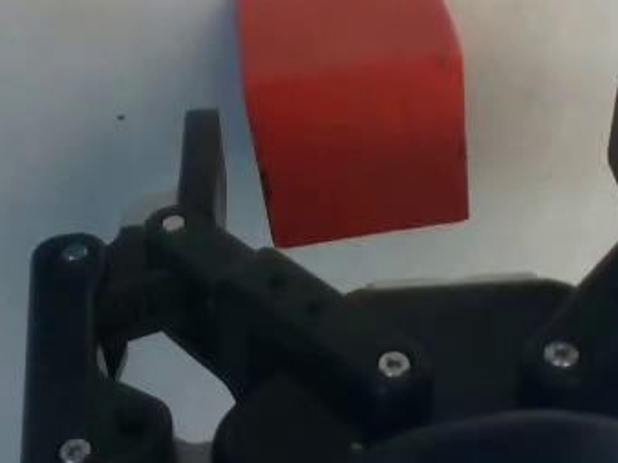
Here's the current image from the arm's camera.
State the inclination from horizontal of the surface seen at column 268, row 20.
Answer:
88 degrees
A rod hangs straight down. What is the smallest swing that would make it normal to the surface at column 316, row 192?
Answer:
2 degrees
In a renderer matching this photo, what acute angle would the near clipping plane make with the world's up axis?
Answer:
52 degrees
